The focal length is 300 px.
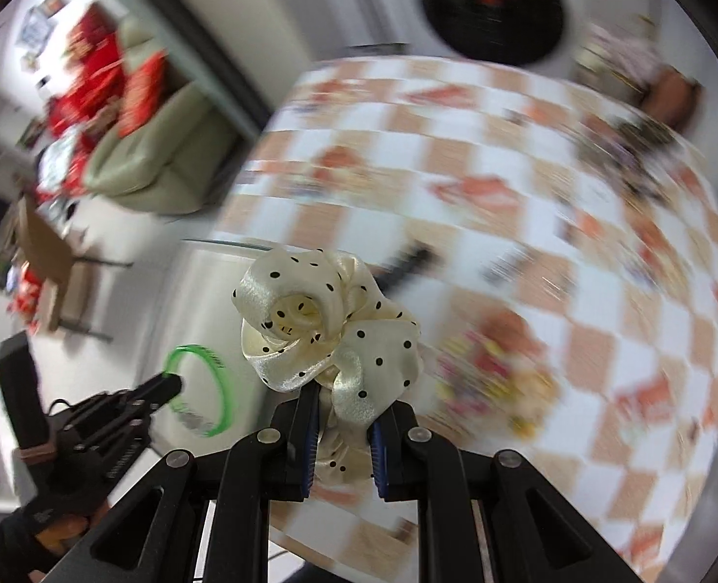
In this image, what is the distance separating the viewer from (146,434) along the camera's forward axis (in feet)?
0.473

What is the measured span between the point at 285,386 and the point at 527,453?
0.806ft

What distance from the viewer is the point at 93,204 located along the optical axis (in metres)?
1.913

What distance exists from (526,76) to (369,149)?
298 mm

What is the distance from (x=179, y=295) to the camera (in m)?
0.383

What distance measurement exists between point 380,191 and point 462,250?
0.391ft

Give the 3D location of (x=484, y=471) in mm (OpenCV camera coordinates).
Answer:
(34, 48, 65)

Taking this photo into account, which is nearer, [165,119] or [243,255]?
[243,255]

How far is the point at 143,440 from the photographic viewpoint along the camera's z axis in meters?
0.138

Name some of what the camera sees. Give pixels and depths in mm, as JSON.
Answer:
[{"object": "checkered counter", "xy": [593, 273], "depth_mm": 246}, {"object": "cream polka-dot scrunchie", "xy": [325, 322], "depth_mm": 98}]

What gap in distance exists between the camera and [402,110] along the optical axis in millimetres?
370

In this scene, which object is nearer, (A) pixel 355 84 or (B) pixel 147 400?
(B) pixel 147 400

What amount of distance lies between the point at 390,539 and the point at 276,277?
0.954 ft

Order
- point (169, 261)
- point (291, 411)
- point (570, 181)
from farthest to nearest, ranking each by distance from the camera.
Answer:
point (169, 261)
point (570, 181)
point (291, 411)

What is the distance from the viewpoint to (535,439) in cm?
22.1

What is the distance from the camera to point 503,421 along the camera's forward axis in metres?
0.237

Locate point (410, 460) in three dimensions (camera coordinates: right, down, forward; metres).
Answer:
(0.014, 0.046, 0.072)

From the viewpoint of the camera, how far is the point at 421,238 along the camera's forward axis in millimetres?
311
